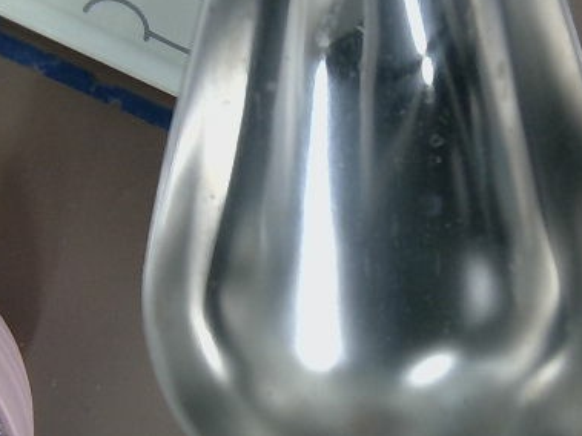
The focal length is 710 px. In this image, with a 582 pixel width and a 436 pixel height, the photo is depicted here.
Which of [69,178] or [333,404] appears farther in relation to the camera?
[69,178]

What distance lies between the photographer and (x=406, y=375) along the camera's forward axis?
113mm

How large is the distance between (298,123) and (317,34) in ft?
0.054

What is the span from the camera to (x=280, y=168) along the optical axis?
120mm

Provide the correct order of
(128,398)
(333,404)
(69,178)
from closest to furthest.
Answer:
(333,404), (69,178), (128,398)

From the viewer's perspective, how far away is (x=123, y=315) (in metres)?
0.365

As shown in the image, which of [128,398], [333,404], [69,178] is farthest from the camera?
[128,398]

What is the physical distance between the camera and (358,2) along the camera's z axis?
12.5cm

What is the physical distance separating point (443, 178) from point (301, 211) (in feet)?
0.080

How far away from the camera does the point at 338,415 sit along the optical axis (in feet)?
0.371

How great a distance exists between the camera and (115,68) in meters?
0.321

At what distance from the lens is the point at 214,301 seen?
4.77 inches

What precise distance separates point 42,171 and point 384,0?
0.817 ft

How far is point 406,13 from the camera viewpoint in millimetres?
124

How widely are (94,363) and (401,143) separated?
0.297 m

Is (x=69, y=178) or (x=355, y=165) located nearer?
(x=355, y=165)

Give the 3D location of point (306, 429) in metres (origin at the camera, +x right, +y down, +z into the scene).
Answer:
(0.002, 0.035, 0.114)

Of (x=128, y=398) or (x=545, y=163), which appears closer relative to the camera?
(x=545, y=163)

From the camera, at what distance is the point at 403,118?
0.119 metres

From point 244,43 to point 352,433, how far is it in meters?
0.070

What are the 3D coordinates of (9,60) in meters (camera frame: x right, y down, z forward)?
(-0.121, -0.068, 0.318)

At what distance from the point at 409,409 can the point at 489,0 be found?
0.077m

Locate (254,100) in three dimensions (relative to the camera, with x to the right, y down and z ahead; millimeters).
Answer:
(-6, -20, 124)
